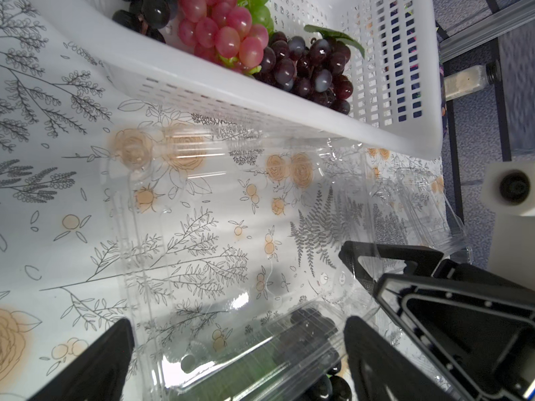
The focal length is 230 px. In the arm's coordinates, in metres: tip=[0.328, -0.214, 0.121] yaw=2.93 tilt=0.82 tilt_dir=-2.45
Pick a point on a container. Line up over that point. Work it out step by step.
Container: at (238, 208)
Where the gripper would land: (164, 283)
Offset right in the picture ≈ 0.068 m
Offset up in the picture ≈ 0.061 m
Picture right, in the arm's axes = (cos(yaw), sin(yaw)) = (cos(2.93), sin(2.93)) = (-0.978, 0.210)
Picture up, in the arm's axes = (-sin(yaw), cos(yaw)) = (-0.210, -0.978)
Move = offset right × picture right + offset up × picture up = 0.068 × (-0.978, 0.210) + 0.061 × (-0.210, -0.978) = (-0.079, -0.045) m
Target = tip + move = (0.328, -0.214) + (-0.079, -0.045) = (0.249, -0.259) m
Distance to move = √((-0.079)² + (-0.045)²) = 0.091 m
Lined up before moving (within 0.02 m)? 0.091 ≥ 0.02, so no
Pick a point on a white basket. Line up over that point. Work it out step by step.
White basket: at (396, 121)
Where the gripper would land: (164, 283)
Offset right in the picture ≈ 0.240 m
Offset up in the picture ≈ 0.159 m
Picture right, in the arm's axes = (cos(yaw), sin(yaw)) = (cos(2.93), sin(2.93)) = (-0.978, 0.210)
Picture up, in the arm's axes = (-sin(yaw), cos(yaw)) = (-0.210, -0.978)
Move = offset right × picture right + offset up × picture up = 0.240 × (-0.978, 0.210) + 0.159 × (-0.210, -0.978) = (-0.268, -0.105) m
Target = tip + move = (0.328, -0.214) + (-0.268, -0.105) = (0.060, -0.319) m
Distance to move = √((-0.268)² + (-0.105)²) = 0.288 m
Lined up before moving (within 0.02 m)? 0.288 ≥ 0.02, so no
